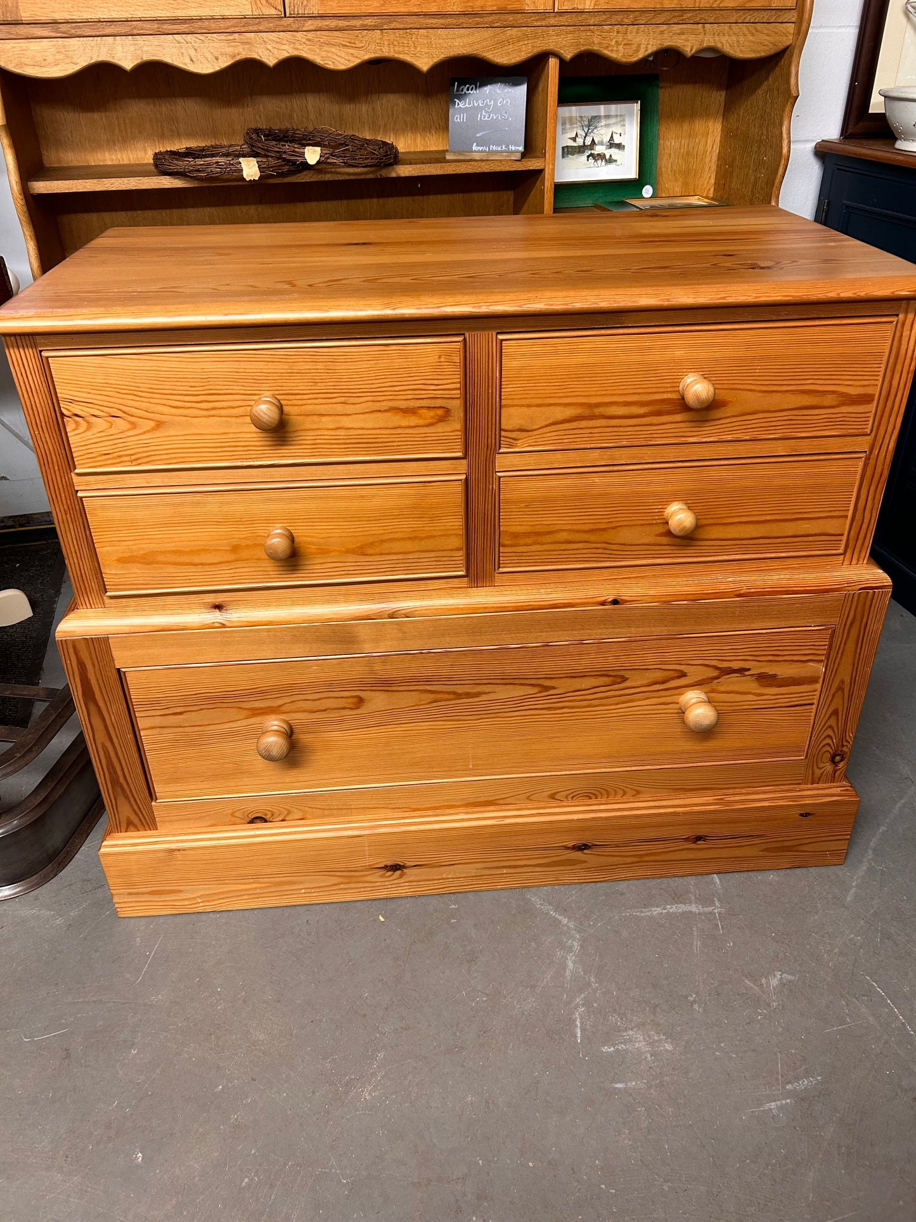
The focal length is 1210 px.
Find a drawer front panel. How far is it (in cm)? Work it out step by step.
Pixel: (477, 711)
Opposite edges: (139, 731), (818, 682)
Apparent size = sqrt((818 - 139)**2 + (731 - 682)**2) = 681 px
Real size ~ 86.7 cm
Distance = focal length * real size / apparent size = 1210 * 86.7 / 681 = 154.0 cm
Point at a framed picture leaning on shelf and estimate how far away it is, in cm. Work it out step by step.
Pixel: (606, 139)
Opposite edges: (590, 207), (620, 75)
Apparent size = sqrt((620 - 590)**2 + (207 - 75)**2) = 135 px
Real size ~ 21.5 cm
Distance = focal length * real size / apparent size = 1210 * 21.5 / 135 = 192.7 cm
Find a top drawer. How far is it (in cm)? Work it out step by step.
Pixel: (237, 380)
Opposite edges: (61, 409), (461, 399)
Apparent size = sqrt((461 - 61)**2 + (409 - 399)**2) = 400 px
Real size ~ 44.8 cm
Distance = focal length * real size / apparent size = 1210 * 44.8 / 400 = 135.5 cm
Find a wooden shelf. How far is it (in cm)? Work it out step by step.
Pixel: (167, 182)
Opposite edges: (28, 182), (541, 164)
Apparent size = sqrt((541 - 28)**2 + (182 - 164)**2) = 513 px
Real size ~ 75.8 cm
Distance = focal length * real size / apparent size = 1210 * 75.8 / 513 = 178.8 cm
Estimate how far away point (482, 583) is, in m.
1.478
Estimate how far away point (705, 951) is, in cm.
153.8
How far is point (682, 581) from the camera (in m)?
1.493
